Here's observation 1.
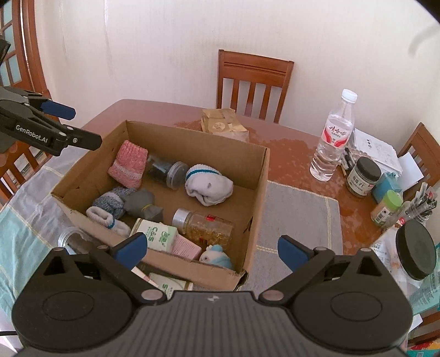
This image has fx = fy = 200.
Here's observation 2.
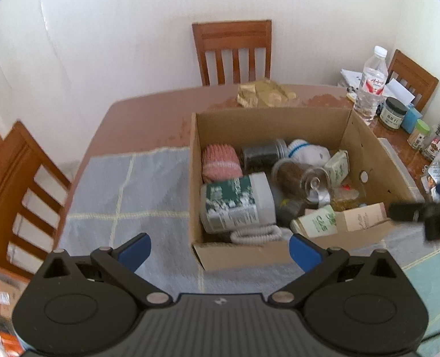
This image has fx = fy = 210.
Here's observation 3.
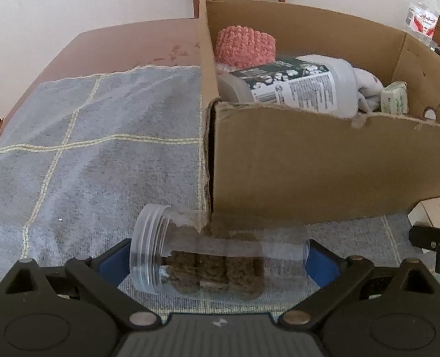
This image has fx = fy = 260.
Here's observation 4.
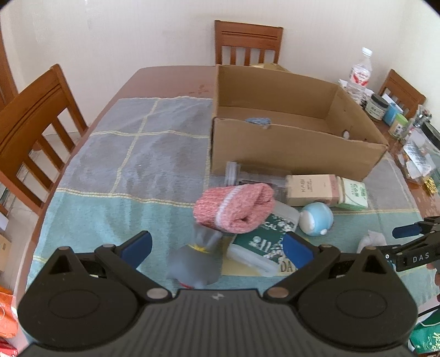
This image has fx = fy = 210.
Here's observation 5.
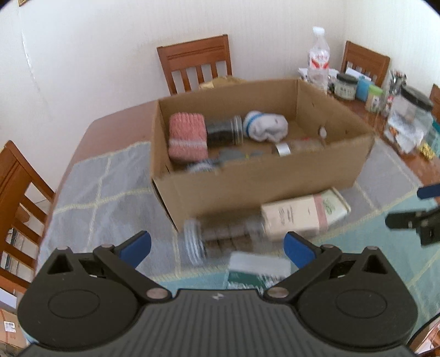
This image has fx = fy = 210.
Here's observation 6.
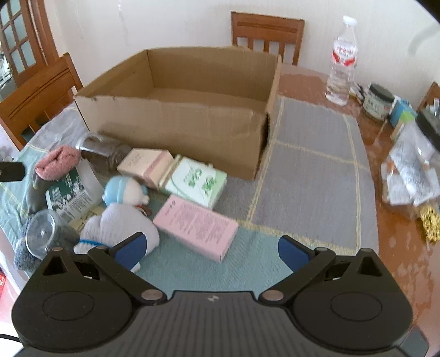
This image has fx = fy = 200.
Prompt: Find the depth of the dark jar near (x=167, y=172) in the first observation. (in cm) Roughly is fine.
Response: Approximately 36 cm.

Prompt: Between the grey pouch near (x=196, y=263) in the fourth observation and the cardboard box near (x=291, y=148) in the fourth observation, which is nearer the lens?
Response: That's the grey pouch.

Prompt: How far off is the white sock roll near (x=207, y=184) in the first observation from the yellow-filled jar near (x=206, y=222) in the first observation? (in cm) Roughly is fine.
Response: Just about 7 cm.

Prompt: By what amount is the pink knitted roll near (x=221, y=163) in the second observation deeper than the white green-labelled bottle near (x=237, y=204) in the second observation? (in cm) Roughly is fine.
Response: Something like 11 cm.

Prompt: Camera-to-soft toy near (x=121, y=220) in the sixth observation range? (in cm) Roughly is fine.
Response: It's roughly 19 cm from the lens.

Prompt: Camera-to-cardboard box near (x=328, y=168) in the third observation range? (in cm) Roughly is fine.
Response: I'd estimate 13 cm.

